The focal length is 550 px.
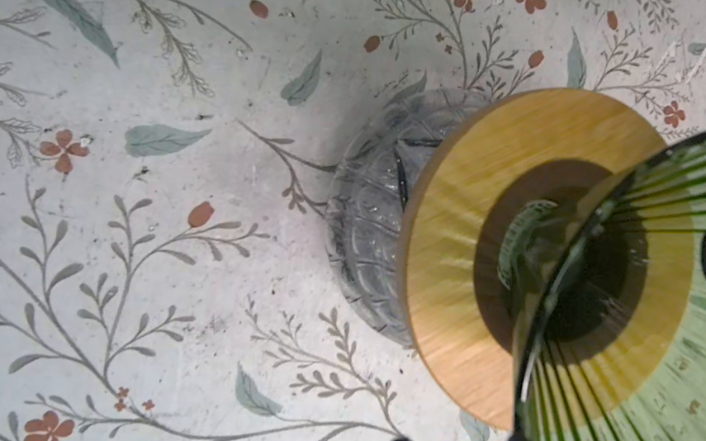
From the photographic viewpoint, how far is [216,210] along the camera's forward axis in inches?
9.95

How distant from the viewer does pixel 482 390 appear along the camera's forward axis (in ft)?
0.54

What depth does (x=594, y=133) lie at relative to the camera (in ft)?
0.52

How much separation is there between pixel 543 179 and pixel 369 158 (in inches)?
4.39

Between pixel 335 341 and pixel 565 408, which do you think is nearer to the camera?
pixel 565 408

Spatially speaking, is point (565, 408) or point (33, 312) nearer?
point (565, 408)

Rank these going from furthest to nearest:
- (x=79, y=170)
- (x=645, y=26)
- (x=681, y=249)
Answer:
(x=645, y=26)
(x=79, y=170)
(x=681, y=249)

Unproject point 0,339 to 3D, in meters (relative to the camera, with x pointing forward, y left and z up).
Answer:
(0.249, 0.131, -0.040)

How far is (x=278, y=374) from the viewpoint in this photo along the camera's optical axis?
0.884 feet

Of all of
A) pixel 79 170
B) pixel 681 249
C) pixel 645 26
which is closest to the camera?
pixel 681 249

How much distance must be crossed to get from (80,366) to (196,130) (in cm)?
9.9

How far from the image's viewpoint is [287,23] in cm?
24.3

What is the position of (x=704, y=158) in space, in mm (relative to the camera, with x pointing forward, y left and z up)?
(113, -80, 13)

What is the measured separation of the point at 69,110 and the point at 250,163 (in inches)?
2.72

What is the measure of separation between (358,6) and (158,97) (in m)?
0.09

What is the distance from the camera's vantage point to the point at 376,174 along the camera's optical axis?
10.11 inches

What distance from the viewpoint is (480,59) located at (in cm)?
25.8

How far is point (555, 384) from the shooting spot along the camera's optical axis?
6.06 inches

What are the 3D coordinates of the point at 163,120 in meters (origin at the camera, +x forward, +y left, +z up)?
(0.243, 0.074, 0.040)

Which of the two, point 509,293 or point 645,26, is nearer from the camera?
point 509,293

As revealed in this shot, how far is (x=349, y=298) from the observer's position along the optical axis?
10.57 inches

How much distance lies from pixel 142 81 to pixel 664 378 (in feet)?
0.71

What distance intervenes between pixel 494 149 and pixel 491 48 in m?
0.12
